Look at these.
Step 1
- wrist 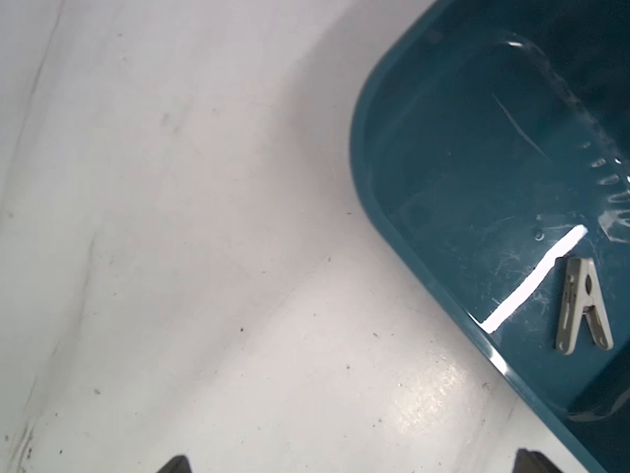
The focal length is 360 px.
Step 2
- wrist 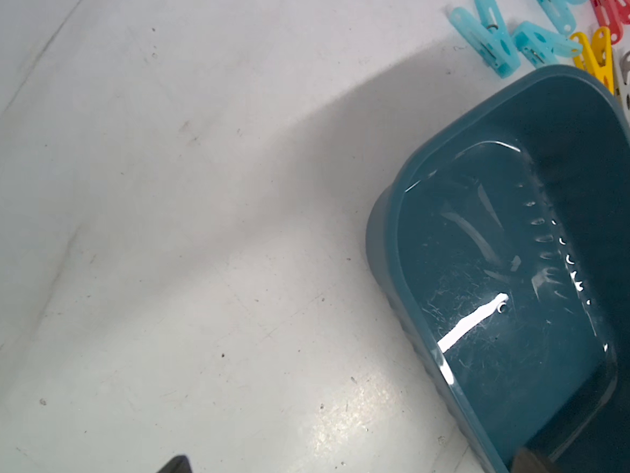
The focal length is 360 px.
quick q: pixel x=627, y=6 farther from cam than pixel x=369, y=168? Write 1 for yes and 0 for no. 1
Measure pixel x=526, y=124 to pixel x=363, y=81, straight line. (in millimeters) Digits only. 107
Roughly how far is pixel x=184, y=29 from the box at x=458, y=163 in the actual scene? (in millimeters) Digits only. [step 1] 165
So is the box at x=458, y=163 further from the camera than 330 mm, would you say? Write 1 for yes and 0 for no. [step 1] 0
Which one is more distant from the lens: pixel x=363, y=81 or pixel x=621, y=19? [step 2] pixel x=621, y=19
